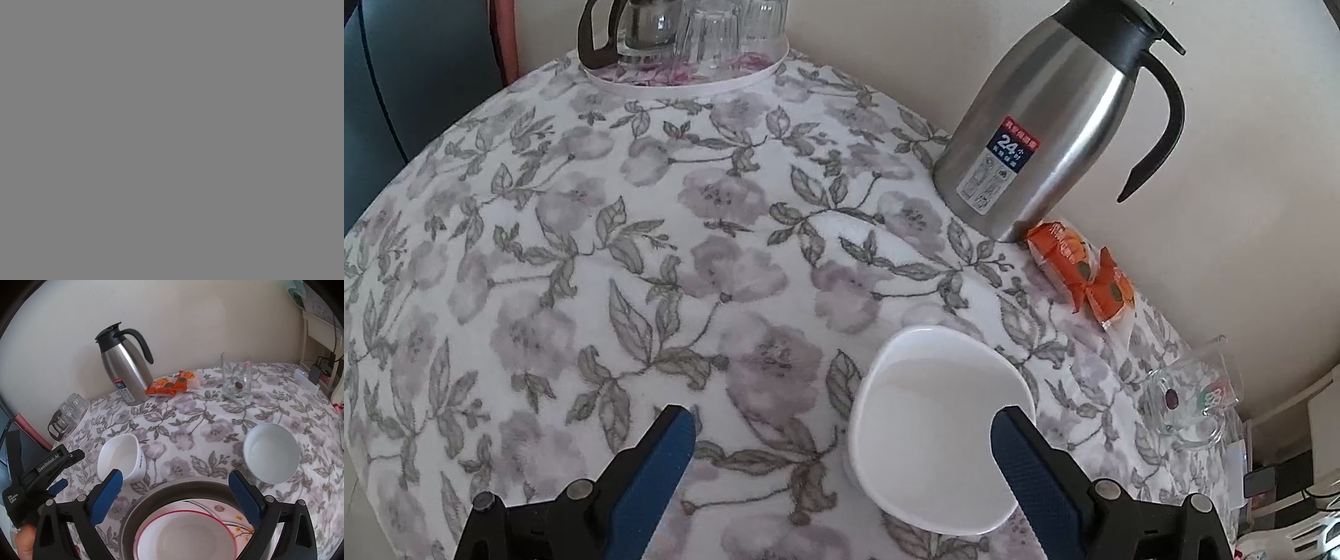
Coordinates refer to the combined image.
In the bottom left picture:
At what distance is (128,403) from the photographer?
43.6 centimetres

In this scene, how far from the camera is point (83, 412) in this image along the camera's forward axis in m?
0.511

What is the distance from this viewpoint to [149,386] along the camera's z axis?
1.340 feet

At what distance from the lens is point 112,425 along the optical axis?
0.405 m

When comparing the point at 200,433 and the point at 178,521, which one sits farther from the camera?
the point at 200,433

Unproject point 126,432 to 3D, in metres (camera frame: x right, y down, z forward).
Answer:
(-0.140, 0.002, 0.365)

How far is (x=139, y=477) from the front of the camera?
25.0cm

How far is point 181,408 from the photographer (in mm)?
348

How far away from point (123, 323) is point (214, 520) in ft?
1.861

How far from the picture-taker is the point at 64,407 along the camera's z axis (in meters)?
0.477

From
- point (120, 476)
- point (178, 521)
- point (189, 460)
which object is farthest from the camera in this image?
point (189, 460)

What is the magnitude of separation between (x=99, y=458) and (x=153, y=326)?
0.441 metres

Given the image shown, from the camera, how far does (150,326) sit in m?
0.344

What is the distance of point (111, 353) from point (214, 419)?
335 mm

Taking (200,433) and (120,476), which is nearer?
(120,476)

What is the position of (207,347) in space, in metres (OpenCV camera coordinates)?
(0.120, -0.309, 0.406)

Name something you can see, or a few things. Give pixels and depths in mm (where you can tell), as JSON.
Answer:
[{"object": "basin", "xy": [150, 497], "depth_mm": 180}, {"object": "flower-print plate", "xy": [223, 510], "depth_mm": 153}, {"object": "red-rimmed bowl", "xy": [193, 536]}]

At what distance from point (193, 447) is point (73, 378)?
0.654 meters
